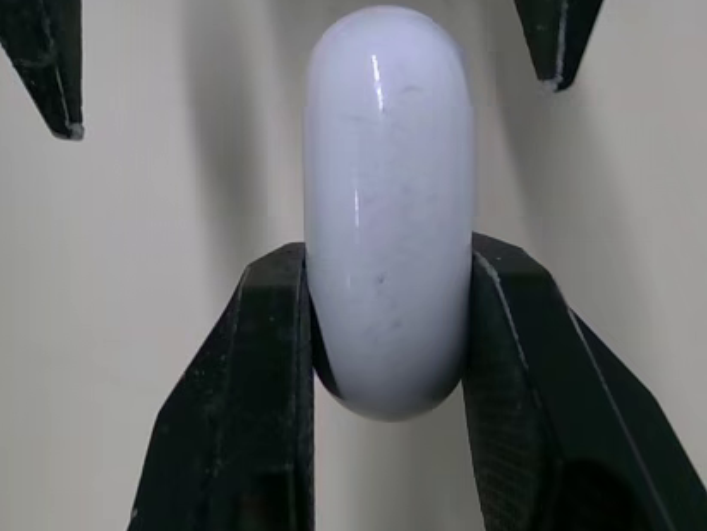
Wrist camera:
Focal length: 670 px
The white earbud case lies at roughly 7.3 centimetres from the camera.
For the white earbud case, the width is 2.0 centimetres.
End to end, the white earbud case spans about 4.9 centimetres.
